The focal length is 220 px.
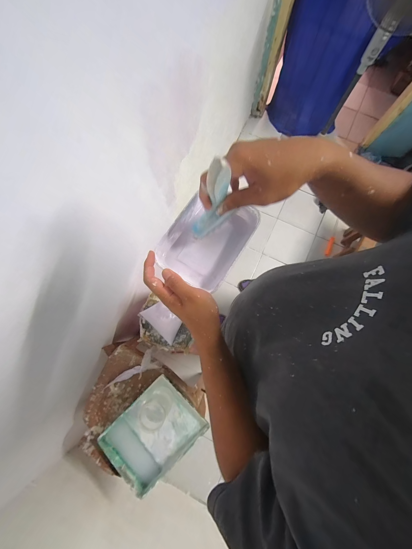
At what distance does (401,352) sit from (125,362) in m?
0.998

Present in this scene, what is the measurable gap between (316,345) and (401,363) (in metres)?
0.072

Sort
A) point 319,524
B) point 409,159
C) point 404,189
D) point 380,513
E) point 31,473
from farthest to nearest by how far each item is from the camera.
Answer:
point 409,159, point 31,473, point 404,189, point 319,524, point 380,513

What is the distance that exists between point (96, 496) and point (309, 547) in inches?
47.32

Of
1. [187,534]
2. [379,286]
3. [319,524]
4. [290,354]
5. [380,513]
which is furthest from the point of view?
[187,534]

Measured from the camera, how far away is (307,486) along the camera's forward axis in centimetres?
16.7

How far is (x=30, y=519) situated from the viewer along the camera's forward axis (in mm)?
735

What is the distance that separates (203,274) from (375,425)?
10.91 inches

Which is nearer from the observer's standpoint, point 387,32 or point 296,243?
point 387,32

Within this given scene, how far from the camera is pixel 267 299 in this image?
1.110 ft

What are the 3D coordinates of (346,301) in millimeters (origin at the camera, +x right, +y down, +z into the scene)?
(142, 27, 228)

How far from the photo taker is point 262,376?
11.01 inches

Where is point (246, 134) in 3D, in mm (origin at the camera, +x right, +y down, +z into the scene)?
(303, -1044, 1680)

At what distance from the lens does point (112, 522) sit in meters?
0.896

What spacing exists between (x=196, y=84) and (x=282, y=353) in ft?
6.263

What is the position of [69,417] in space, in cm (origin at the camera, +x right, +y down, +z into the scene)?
(-61.3, 64.5, 101.0)

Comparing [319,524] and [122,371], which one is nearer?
[319,524]

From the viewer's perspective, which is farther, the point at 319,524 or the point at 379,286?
the point at 379,286

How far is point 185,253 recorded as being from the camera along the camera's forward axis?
38.5cm

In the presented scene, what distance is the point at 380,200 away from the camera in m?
0.294

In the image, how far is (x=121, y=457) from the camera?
890 mm

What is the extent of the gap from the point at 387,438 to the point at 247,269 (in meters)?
1.370

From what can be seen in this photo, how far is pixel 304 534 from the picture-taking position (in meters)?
0.159
